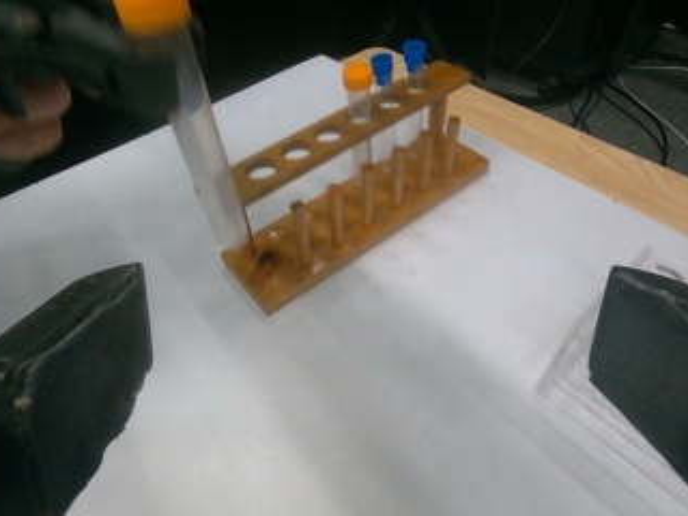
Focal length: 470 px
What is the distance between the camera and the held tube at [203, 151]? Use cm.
16.8 cm.

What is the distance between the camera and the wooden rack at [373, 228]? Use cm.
37.2 cm.

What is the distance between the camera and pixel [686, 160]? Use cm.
136.8 cm.

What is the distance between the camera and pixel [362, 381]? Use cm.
30.2 cm.

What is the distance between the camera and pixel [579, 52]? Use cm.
144.4 cm.

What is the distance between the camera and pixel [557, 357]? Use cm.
30.5 cm.

